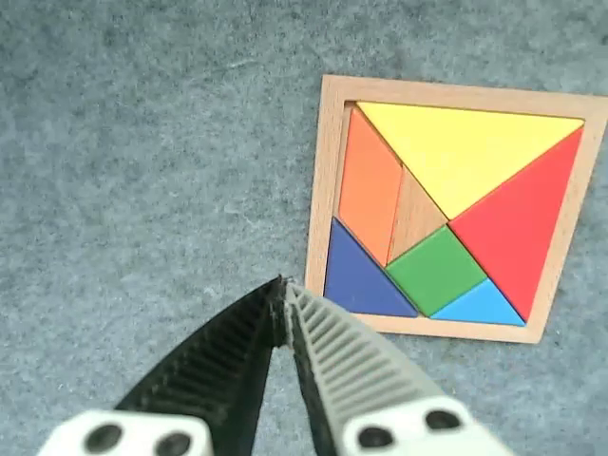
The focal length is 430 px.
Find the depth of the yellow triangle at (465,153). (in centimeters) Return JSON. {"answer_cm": 18}
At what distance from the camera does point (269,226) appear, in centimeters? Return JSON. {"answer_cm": 21}
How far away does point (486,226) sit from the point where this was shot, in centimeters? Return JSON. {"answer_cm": 20}
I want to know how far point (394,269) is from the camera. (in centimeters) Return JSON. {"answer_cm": 20}
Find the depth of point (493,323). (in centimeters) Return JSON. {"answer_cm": 21}
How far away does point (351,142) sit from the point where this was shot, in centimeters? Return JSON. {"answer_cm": 19}
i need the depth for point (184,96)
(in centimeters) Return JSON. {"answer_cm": 19}
